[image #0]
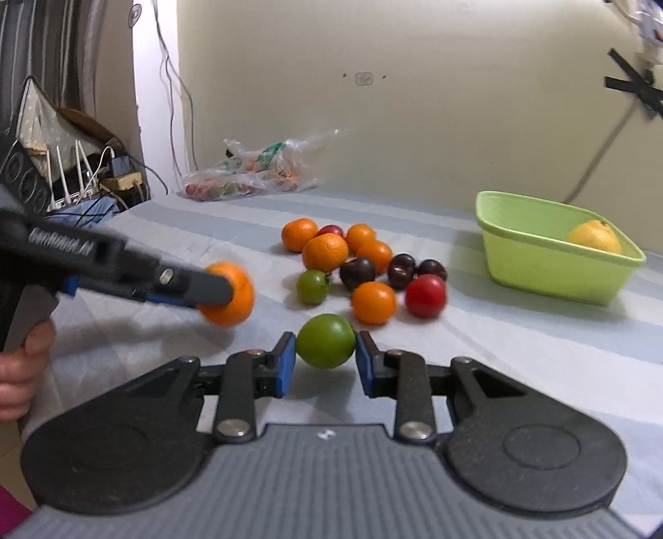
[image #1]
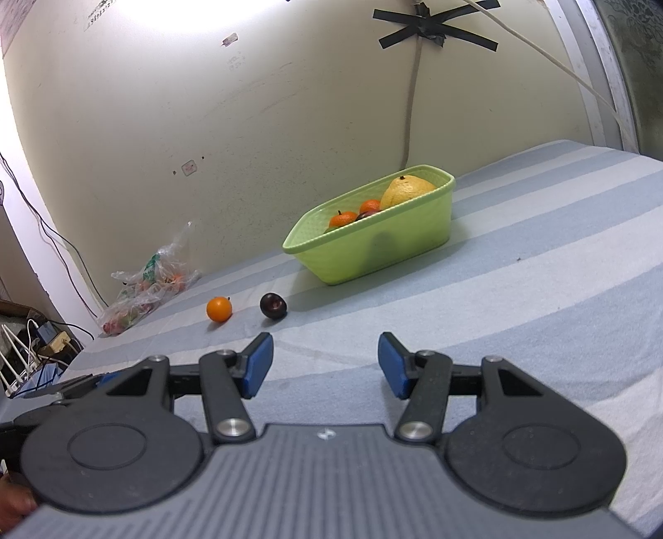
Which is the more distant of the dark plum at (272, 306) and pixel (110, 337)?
pixel (110, 337)

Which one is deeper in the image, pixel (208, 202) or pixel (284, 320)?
pixel (208, 202)

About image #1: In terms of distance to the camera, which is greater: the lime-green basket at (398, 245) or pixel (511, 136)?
pixel (511, 136)

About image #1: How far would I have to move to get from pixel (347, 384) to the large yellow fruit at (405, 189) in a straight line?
roughly 17.8 cm

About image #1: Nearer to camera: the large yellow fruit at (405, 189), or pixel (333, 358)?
pixel (333, 358)

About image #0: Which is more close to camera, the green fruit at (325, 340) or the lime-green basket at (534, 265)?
the green fruit

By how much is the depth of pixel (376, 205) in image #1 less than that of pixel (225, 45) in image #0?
23.3 cm

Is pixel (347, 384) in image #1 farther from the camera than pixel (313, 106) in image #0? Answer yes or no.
no

